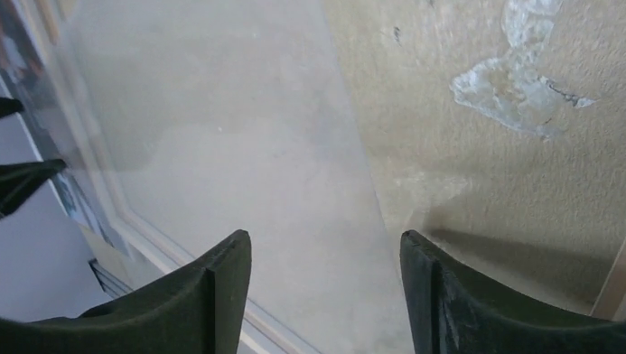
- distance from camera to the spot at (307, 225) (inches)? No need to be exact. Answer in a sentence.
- The distance from the camera to the spot at (307, 225) is 8 in.
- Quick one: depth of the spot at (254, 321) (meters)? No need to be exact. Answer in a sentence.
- The spot at (254, 321) is at a depth of 0.30 m.
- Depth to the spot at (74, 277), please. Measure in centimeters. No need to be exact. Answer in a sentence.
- The spot at (74, 277) is at a depth of 75 cm.
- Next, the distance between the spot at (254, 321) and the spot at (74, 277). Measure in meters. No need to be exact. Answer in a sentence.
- A string stretched from the spot at (254, 321) to the spot at (74, 277) would measure 0.61 m.
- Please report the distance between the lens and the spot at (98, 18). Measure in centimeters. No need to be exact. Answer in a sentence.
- The distance from the camera to the spot at (98, 18) is 28 cm.
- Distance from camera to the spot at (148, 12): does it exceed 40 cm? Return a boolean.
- False
